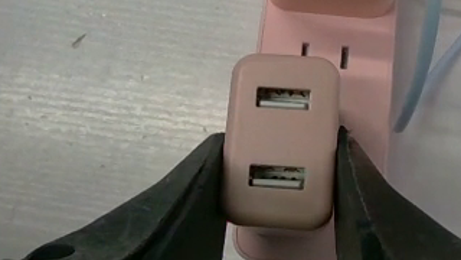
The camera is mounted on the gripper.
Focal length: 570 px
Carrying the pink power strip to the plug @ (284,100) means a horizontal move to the left in the frame.
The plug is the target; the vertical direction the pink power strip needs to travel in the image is down.
